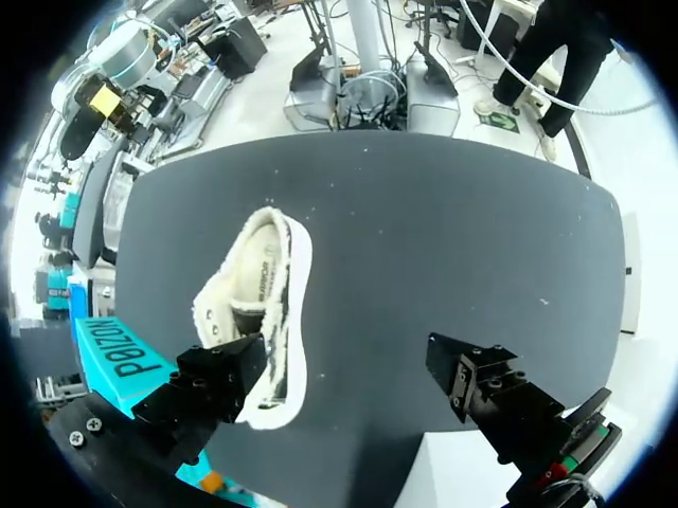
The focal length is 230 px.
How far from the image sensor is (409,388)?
22.0cm

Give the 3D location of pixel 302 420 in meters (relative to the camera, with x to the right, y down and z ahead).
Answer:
(-0.056, 0.215, 0.240)

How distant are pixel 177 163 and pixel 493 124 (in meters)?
1.504

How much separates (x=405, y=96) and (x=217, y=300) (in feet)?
3.506

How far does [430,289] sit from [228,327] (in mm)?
219

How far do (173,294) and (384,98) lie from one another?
3.614ft

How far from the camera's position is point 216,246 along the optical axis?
0.961 ft

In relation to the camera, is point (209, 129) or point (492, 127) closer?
point (492, 127)

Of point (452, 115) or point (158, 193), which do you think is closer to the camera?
point (158, 193)

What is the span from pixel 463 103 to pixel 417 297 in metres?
1.418

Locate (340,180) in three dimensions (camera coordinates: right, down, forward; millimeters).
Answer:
(-5, -98, 264)

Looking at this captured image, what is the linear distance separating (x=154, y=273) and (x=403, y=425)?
0.501 meters

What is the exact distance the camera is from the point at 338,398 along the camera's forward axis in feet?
0.770

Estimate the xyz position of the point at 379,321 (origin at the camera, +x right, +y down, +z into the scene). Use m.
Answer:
(0.038, 0.067, 0.236)

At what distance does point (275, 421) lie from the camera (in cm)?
20.0

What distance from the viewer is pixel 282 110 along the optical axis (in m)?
1.211

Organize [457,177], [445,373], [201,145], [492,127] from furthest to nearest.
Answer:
1. [201,145]
2. [492,127]
3. [457,177]
4. [445,373]

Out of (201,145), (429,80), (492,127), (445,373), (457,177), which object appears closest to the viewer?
(445,373)

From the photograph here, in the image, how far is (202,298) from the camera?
17.8cm

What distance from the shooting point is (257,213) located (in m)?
0.229

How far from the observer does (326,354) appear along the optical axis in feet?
0.800

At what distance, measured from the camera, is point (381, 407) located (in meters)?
0.223

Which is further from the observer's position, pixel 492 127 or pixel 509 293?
pixel 492 127
